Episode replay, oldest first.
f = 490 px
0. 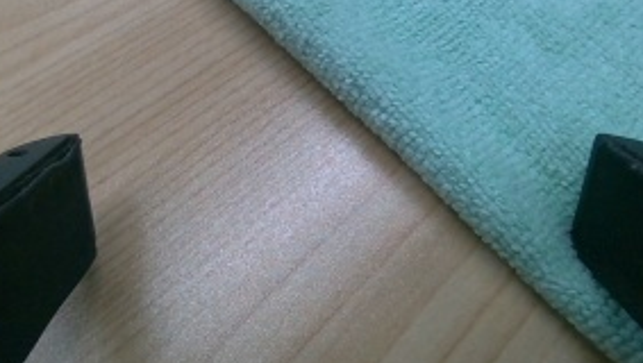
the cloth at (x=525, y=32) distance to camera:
10.3 centimetres
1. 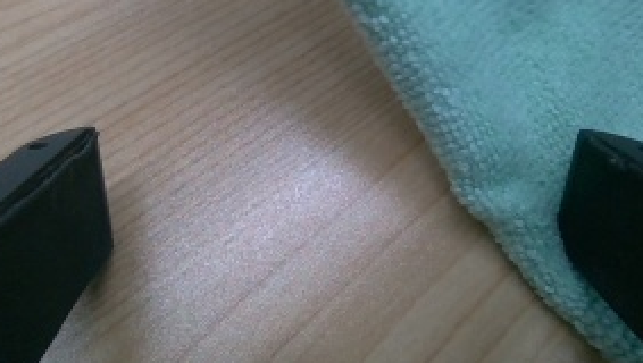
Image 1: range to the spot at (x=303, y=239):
9.9 centimetres
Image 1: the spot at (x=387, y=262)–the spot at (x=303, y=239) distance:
1.7 centimetres
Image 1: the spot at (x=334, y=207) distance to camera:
10.2 centimetres
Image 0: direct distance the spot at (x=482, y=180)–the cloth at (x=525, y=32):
3.6 centimetres
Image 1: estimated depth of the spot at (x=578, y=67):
10.5 centimetres
